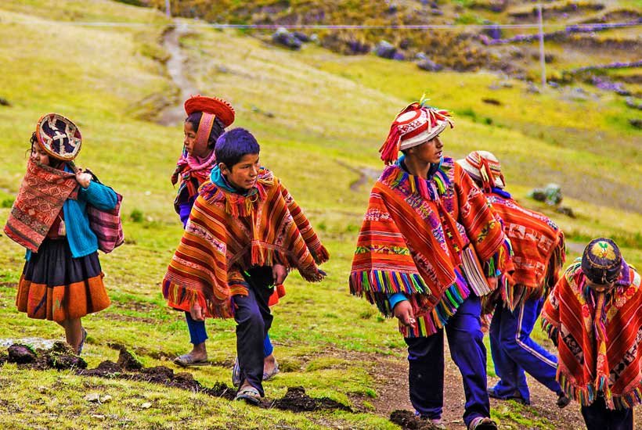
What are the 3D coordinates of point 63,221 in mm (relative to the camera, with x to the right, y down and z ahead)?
(-2061, 53, 7148)

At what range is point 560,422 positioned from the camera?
807 centimetres

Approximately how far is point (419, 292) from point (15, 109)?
89.3ft

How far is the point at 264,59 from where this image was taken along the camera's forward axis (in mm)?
60906

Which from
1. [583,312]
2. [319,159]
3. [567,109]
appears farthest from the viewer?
[567,109]

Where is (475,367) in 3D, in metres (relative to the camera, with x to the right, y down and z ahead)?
(1.08, 1.07, 6.25)

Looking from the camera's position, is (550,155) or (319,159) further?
(550,155)

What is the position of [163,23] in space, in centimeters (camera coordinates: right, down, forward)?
(-1210, -1475, 6844)

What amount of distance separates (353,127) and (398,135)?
37.4m

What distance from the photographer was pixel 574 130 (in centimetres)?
5325

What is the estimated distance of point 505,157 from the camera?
132 ft

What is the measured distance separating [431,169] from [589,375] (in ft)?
5.93

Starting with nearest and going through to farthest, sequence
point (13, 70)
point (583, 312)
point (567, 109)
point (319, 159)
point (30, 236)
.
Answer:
point (583, 312), point (30, 236), point (319, 159), point (13, 70), point (567, 109)

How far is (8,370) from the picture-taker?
6.30m

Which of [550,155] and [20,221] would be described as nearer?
[20,221]

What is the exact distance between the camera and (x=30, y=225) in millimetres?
7113

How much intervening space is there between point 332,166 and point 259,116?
13.1 m

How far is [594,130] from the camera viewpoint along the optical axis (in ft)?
177

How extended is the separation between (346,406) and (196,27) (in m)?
64.9

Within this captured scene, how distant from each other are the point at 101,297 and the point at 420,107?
10.1 ft

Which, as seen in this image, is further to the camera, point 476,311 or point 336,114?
point 336,114

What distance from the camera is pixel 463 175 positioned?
6609 millimetres

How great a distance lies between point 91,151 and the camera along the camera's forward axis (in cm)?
2470
